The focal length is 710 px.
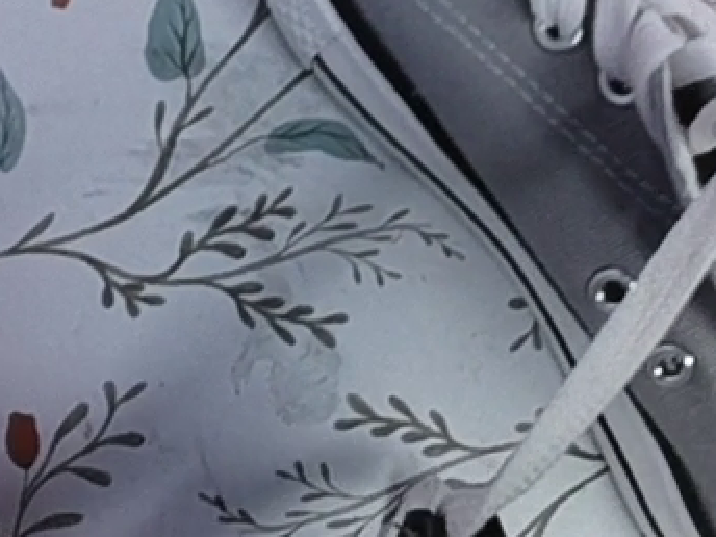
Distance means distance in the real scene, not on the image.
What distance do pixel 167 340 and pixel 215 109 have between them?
2.04 inches

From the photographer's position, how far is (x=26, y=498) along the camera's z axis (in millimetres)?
132

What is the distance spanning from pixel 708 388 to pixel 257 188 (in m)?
0.101

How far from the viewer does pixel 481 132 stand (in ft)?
0.416

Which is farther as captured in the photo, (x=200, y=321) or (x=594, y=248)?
(x=200, y=321)

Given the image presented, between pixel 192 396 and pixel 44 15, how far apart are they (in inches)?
3.67

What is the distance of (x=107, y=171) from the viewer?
0.147m

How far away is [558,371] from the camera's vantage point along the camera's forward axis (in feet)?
0.525

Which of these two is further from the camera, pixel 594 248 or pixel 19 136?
pixel 19 136

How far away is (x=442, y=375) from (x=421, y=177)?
4.5 cm

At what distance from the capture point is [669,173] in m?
0.109

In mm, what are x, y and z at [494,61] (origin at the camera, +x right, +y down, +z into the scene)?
(24, -37, 123)

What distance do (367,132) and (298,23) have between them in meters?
0.030

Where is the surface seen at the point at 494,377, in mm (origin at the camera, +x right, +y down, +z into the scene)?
(30, 25, 157)

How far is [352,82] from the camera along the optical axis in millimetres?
145

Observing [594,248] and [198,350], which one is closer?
[594,248]

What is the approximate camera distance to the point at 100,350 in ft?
0.461

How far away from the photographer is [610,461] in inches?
6.02

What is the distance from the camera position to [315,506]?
0.144 m

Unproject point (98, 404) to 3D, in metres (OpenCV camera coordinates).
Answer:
(-0.053, 0.029, 0.139)

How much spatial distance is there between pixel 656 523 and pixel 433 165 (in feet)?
0.315
